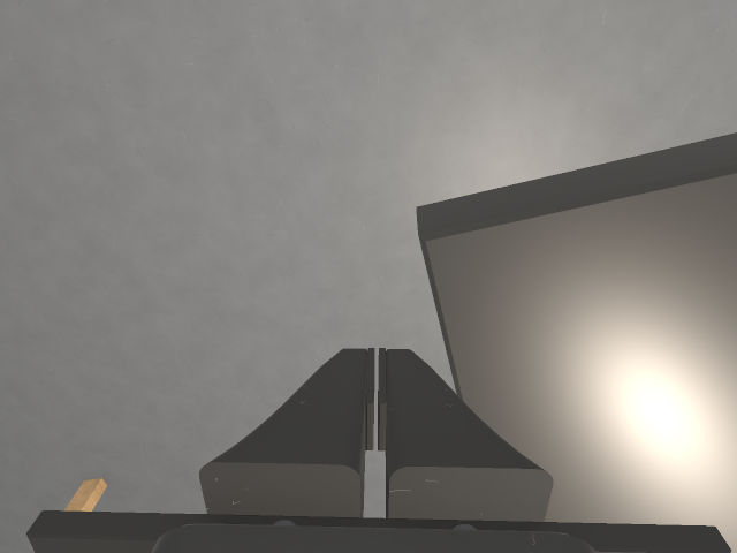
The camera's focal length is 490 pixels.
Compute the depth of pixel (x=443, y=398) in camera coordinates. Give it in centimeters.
12.7 centimeters.
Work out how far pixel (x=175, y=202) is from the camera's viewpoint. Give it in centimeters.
97.2 centimeters.
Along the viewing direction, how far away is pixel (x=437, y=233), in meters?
0.162 meters.
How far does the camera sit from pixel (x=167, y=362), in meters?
1.168 meters.
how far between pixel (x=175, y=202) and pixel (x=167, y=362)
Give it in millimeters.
413 millimeters.
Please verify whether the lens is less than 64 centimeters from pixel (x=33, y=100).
No.
